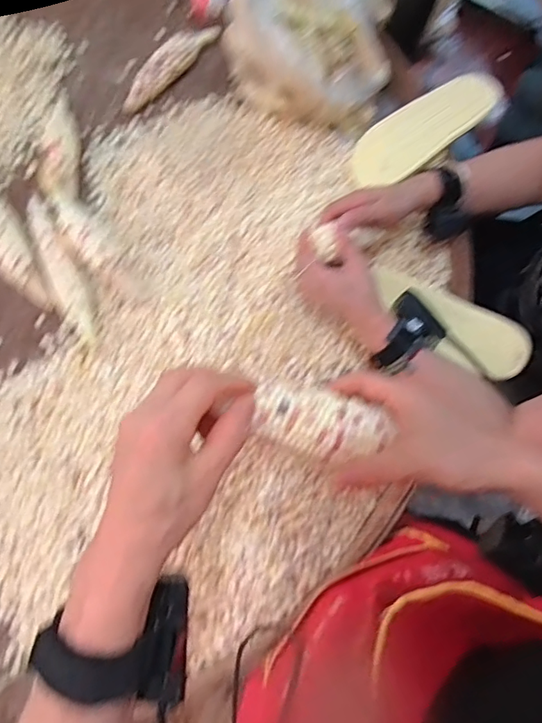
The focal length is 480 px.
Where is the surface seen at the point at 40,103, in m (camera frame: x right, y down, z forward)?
(-0.369, -0.413, 0.732)

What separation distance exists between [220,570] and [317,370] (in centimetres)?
27.1

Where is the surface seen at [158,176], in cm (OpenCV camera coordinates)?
(-16.9, -28.0, 70.0)

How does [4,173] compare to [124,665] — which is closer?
[124,665]

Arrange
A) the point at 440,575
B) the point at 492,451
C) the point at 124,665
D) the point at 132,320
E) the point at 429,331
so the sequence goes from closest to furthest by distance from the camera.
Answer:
1. the point at 124,665
2. the point at 492,451
3. the point at 440,575
4. the point at 429,331
5. the point at 132,320

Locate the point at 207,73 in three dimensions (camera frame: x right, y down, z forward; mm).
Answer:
(-107, -487, 772)

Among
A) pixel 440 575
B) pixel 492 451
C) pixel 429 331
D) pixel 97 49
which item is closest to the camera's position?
pixel 492 451

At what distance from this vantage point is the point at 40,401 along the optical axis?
2.000 ft

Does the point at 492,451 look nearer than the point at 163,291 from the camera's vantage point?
Yes

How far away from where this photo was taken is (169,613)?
30.0 centimetres

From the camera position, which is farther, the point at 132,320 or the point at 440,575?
the point at 132,320

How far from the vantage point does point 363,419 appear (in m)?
0.32

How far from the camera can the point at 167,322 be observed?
24.81 inches

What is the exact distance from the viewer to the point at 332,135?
74.2 centimetres

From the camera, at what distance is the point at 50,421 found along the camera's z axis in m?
0.60

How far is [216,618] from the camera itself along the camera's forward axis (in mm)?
553

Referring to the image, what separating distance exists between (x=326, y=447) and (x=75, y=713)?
0.610 ft

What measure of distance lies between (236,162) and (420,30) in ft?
1.20

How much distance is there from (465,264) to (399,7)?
0.42m

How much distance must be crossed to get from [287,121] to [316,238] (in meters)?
0.28

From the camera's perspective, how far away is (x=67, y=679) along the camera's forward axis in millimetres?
244

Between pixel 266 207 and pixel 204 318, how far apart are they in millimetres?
193

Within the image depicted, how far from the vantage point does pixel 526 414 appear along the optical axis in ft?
1.71
